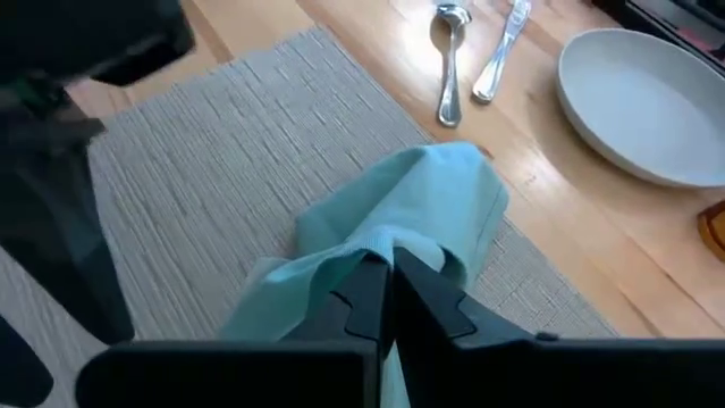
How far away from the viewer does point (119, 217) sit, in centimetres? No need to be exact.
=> 25 cm
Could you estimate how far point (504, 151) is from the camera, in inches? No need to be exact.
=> 13 in
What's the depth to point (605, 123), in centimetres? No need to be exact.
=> 35 cm
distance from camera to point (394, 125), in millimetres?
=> 325 mm
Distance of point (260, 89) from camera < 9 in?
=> no
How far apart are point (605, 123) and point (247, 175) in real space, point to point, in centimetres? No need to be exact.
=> 34 cm
